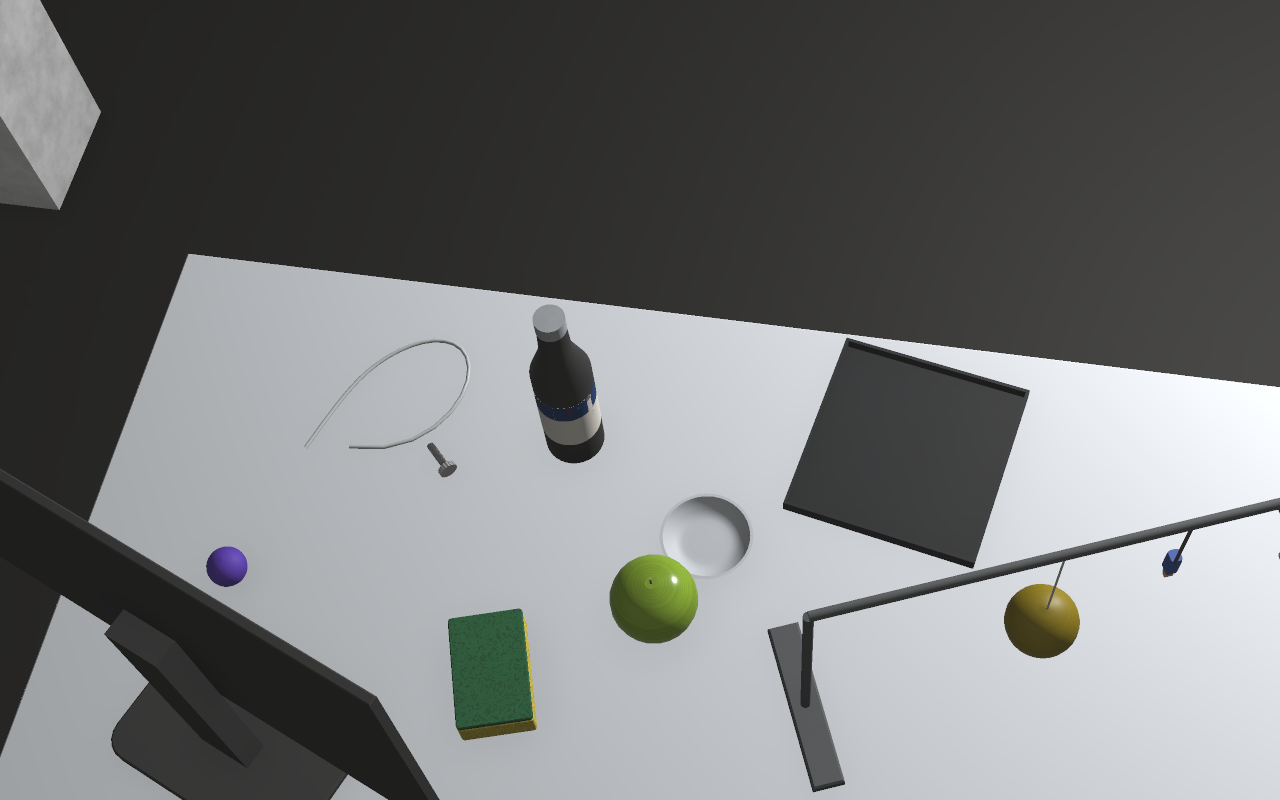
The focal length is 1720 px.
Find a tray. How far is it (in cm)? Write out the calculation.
Pixel: (907, 452)
Endpoints: (815, 421), (1001, 479)
Apparent size = √((1001 − 815)² + (479 − 421)²) = 195 px
Physical size ≈ 19.4 cm
Distance = focal length × physical size ÷ apparent size = 1720 × 19.4 ÷ 195 = 171.1 cm
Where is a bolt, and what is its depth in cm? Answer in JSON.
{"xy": [444, 464], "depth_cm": 173.7}
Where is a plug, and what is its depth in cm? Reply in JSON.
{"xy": [1170, 564], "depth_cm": 149.8}
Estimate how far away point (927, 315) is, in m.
2.859
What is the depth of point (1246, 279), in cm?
284.9
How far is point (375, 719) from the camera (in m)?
1.158
